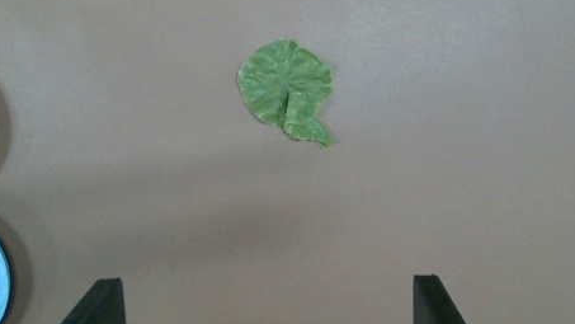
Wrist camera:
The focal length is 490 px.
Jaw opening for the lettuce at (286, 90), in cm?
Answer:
11.3 centimeters
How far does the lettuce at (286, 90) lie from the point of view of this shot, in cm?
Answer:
61.6 centimeters
